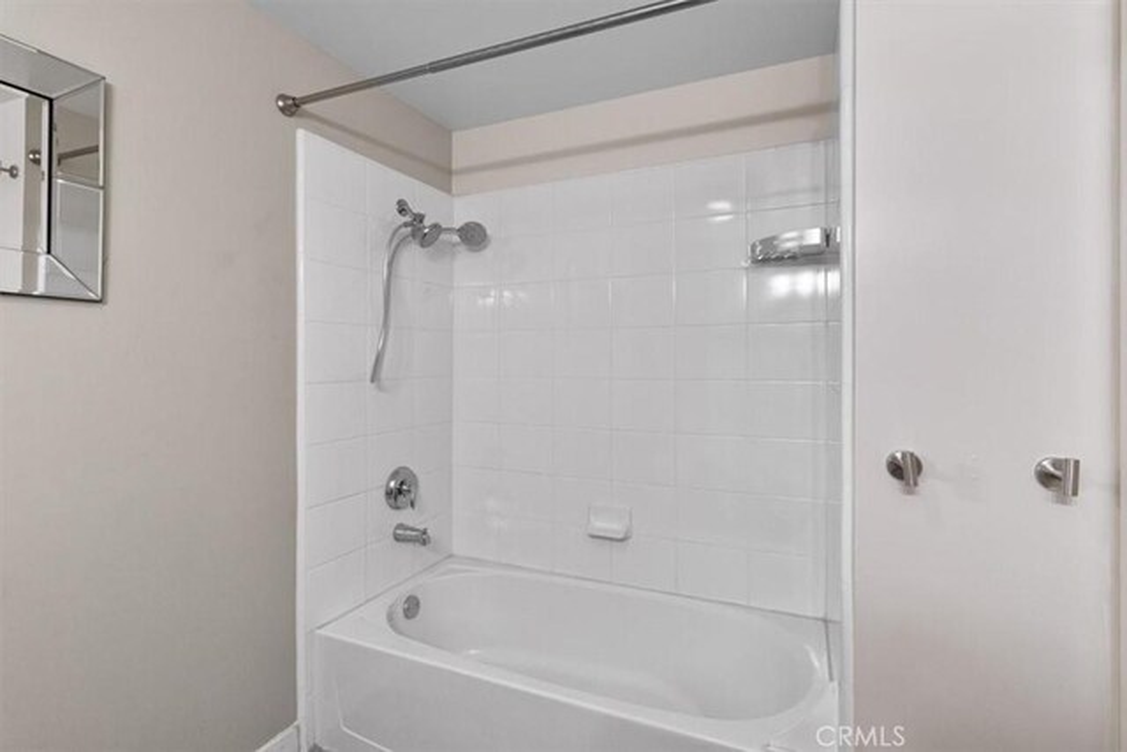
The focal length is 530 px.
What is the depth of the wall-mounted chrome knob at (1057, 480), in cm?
86.1
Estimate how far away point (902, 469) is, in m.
0.949
